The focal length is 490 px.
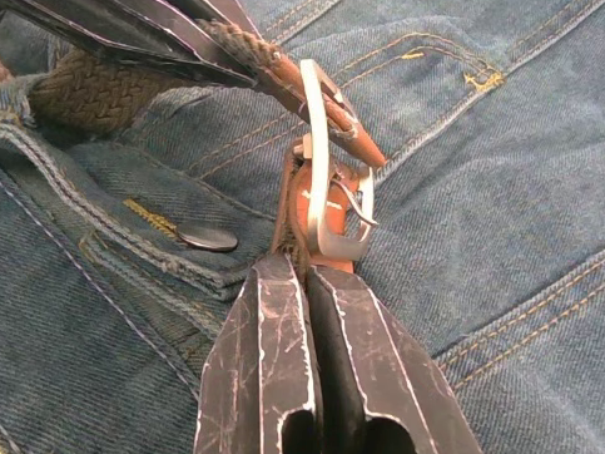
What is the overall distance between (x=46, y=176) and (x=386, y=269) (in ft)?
0.327

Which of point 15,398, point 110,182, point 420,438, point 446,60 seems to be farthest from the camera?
point 446,60

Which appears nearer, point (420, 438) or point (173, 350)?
point (420, 438)

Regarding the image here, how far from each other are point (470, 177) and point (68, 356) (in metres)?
0.136

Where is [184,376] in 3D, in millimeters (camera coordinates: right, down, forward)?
(-29, 36, 117)

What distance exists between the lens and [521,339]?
0.146 m

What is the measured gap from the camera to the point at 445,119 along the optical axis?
183mm

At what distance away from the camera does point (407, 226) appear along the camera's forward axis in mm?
157

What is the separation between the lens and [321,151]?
0.341 ft

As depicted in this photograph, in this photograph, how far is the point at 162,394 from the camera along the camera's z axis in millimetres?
115

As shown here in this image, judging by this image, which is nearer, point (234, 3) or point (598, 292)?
point (234, 3)

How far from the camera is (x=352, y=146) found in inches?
5.33

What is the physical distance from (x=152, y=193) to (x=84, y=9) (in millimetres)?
51

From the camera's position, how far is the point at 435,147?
0.575ft

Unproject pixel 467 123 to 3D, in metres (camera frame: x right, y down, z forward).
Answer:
(0.061, -0.038, 0.184)

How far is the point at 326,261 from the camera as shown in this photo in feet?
0.348

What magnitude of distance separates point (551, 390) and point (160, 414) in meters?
0.105
